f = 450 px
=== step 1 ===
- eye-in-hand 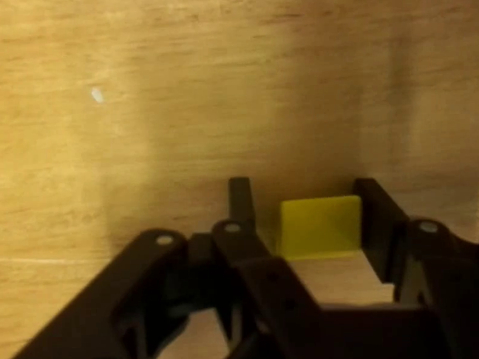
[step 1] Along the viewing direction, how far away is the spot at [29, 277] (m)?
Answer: Around 0.173 m
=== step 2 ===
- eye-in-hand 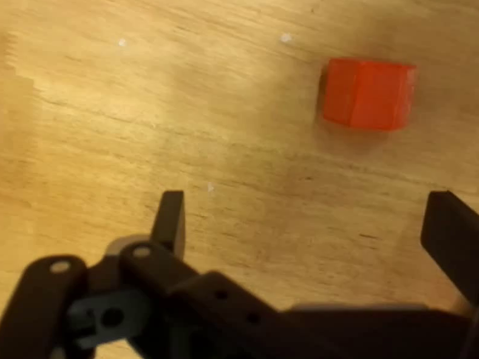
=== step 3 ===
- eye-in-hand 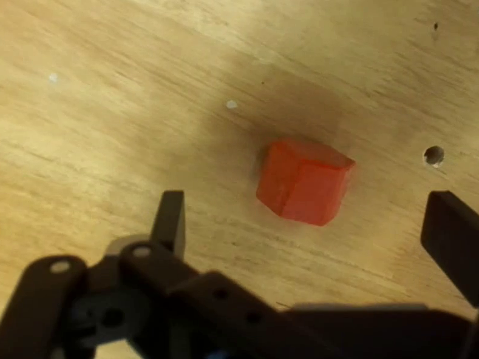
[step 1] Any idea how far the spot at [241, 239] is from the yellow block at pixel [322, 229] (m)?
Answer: Around 0.044 m
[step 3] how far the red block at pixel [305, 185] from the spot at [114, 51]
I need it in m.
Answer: Around 0.105 m
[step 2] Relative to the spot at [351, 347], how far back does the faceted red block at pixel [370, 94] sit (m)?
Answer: Around 0.109 m
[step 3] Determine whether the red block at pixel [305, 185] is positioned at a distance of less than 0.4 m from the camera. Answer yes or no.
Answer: Yes
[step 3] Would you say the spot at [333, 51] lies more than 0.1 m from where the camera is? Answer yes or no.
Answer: Yes
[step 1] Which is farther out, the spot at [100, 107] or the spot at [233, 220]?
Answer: The spot at [100, 107]
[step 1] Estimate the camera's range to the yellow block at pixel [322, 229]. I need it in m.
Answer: Around 0.154 m
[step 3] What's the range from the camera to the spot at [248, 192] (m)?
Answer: Around 0.226 m
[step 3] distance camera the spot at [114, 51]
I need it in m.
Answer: Around 0.201 m
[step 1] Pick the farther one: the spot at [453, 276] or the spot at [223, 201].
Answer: The spot at [223, 201]
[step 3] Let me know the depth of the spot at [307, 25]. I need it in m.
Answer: Around 0.198 m
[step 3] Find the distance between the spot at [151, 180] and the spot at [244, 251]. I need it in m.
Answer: Around 0.062 m
